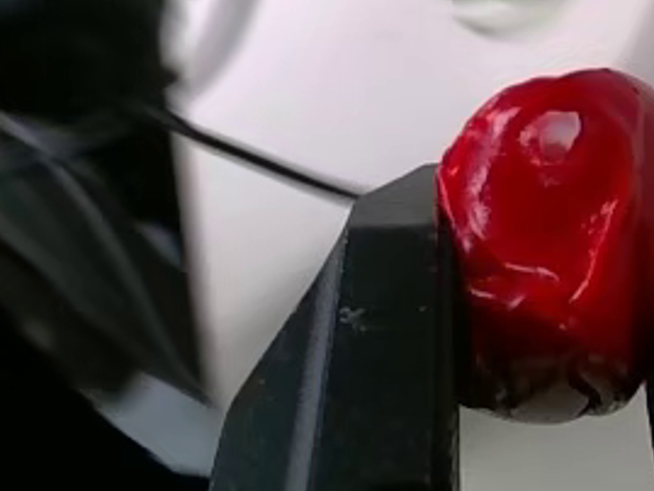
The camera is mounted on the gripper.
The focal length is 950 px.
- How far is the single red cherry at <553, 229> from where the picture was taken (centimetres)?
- About 7 cm from the camera.
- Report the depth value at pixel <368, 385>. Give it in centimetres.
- Somewhere near 6 cm.
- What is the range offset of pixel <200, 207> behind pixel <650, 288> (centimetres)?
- Pixel <200, 207> is 38 cm farther back.
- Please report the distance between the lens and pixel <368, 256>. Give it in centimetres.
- About 7 cm.
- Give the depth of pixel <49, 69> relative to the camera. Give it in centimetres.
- About 27 cm from the camera.
